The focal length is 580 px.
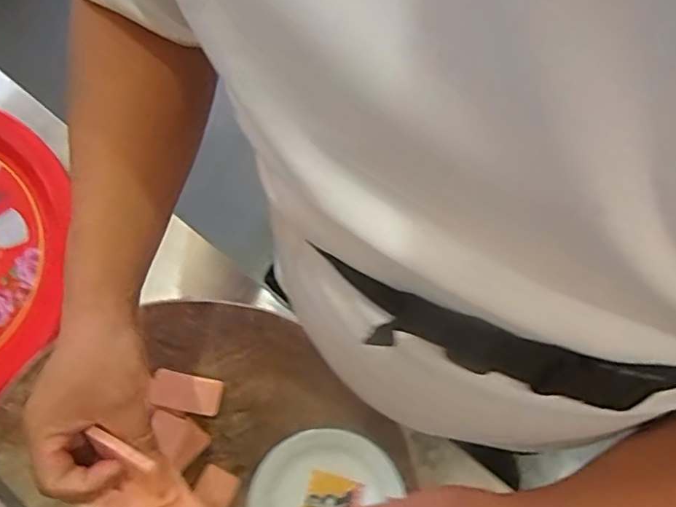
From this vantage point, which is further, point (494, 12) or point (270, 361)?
point (270, 361)

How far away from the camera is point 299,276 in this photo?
15.65 inches

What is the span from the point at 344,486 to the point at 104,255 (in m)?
0.286

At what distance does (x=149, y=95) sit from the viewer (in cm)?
42.7

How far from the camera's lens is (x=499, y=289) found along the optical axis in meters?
0.261

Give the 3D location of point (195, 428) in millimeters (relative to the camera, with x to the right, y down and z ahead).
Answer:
(-130, 160, 513)

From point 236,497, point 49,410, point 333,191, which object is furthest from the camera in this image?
point 236,497

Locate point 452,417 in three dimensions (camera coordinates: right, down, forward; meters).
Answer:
(0.079, 0.114, 0.394)

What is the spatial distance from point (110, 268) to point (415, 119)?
269 millimetres

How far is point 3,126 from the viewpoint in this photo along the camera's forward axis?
69.2 cm

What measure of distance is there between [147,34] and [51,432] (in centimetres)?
27.8

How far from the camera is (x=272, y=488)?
0.492 metres

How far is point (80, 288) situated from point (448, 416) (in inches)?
10.56

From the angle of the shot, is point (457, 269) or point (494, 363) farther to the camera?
point (494, 363)

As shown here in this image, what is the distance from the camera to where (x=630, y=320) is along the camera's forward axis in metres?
0.250

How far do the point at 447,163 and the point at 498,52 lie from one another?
0.164ft

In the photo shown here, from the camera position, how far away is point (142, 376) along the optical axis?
1.288 feet

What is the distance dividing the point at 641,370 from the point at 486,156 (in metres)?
0.145

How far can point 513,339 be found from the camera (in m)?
0.290

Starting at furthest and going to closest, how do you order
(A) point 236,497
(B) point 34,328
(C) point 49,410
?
(B) point 34,328, (A) point 236,497, (C) point 49,410

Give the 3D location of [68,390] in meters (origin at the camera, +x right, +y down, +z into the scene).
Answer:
(-0.178, 0.091, 0.371)

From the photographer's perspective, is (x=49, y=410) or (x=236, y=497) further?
(x=236, y=497)
